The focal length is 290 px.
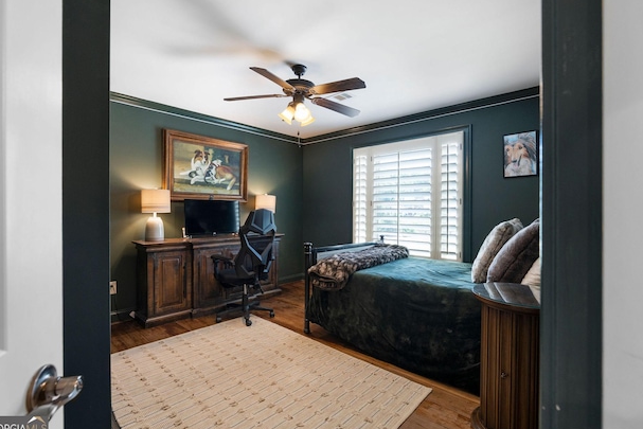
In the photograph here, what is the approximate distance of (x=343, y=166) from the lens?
4.84 metres

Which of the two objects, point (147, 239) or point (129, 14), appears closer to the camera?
point (129, 14)

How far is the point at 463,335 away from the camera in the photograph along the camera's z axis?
2.06 metres

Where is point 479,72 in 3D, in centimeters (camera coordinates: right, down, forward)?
(150, -135, 280)

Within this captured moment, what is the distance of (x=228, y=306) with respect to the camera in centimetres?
367

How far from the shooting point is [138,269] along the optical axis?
135 inches

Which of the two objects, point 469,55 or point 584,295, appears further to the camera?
point 469,55

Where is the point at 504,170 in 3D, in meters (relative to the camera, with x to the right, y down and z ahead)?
(2.08, -0.51, 3.34)

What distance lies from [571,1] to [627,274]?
0.41 metres

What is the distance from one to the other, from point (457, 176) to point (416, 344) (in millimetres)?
2228

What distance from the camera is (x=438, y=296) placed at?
2179mm

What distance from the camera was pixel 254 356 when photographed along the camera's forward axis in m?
2.56

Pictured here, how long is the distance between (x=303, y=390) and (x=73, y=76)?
7.01ft

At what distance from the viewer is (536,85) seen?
120 inches

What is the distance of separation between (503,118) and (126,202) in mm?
4451

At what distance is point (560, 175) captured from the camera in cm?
46

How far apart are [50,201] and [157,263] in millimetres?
3052

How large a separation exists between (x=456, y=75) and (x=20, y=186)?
328cm

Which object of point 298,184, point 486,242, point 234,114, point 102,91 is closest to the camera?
point 102,91

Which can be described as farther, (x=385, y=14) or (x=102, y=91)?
(x=385, y=14)

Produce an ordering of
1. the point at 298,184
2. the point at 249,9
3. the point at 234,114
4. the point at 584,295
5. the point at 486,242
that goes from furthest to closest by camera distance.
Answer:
the point at 298,184
the point at 234,114
the point at 486,242
the point at 249,9
the point at 584,295

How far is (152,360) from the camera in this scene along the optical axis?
8.18 feet

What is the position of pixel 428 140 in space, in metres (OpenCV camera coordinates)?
(1.41, -0.98, 3.87)
